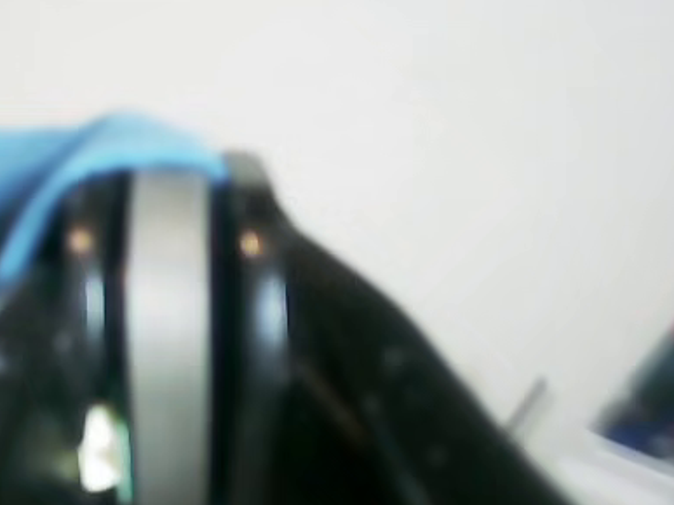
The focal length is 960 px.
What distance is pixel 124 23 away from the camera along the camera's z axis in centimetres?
57.1

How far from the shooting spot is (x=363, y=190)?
2.036 ft

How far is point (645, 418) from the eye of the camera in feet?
3.01

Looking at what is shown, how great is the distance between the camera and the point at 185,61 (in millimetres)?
581

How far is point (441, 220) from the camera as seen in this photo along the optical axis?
2.057 ft

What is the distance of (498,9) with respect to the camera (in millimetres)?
550

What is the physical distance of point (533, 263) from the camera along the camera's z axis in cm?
64.0

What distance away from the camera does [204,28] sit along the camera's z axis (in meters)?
0.57

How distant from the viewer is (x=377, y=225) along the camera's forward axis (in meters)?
0.63
